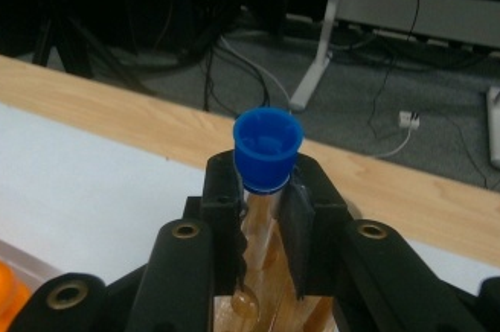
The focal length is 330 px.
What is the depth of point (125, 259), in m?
0.233
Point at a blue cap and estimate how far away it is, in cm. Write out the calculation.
Position in the image: (269, 133)
Endpoints: (268, 108), (268, 192)
Size in pixels = 192 - 108 = 84 px
Physical size ≈ 1.9 cm
Distance from the camera = focal length × physical size / size in pixels = 330 × 1.9 / 84 = 7.5 cm
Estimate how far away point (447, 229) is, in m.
0.275
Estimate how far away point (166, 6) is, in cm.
135.7
